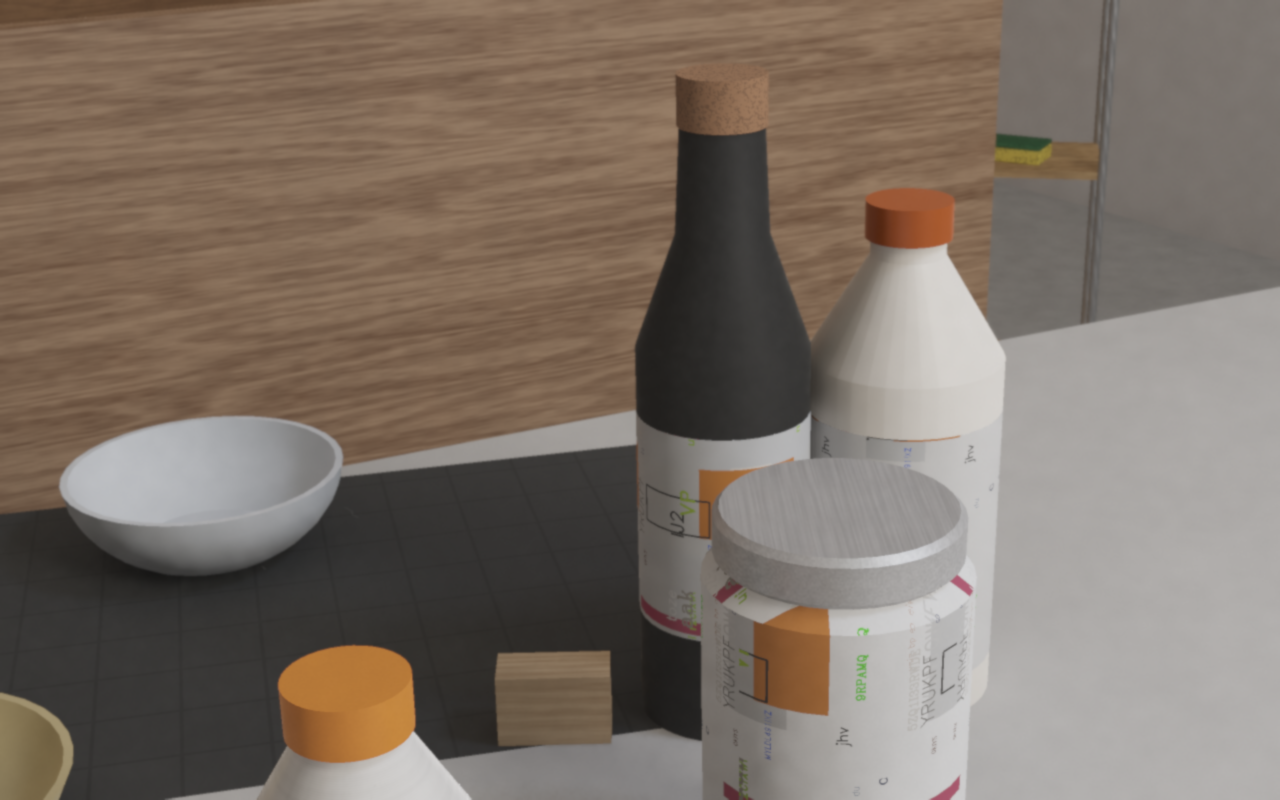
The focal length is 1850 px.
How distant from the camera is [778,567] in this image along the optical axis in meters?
0.49

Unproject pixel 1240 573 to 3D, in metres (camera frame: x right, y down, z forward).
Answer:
(0.249, 0.072, 0.768)

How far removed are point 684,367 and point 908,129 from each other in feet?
2.74

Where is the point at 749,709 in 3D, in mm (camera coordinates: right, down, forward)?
(30, 84, 505)

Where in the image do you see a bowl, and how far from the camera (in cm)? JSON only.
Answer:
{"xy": [203, 489], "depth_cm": 84.0}

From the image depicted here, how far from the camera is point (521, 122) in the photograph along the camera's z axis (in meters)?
1.26

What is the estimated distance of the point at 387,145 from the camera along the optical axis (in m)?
1.22

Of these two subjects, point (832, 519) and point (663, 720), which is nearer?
point (832, 519)

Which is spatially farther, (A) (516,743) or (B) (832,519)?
(A) (516,743)

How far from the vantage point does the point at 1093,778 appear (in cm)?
62.8

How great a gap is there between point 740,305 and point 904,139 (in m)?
0.83

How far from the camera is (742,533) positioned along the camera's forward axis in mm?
498

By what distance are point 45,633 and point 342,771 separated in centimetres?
36.6

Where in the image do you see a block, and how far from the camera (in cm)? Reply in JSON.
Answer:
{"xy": [553, 698], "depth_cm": 64.6}

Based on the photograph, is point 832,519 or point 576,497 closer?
point 832,519

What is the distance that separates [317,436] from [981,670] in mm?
320

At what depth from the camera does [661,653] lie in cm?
65.1

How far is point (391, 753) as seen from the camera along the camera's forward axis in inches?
16.49

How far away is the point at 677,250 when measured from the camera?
2.001 feet
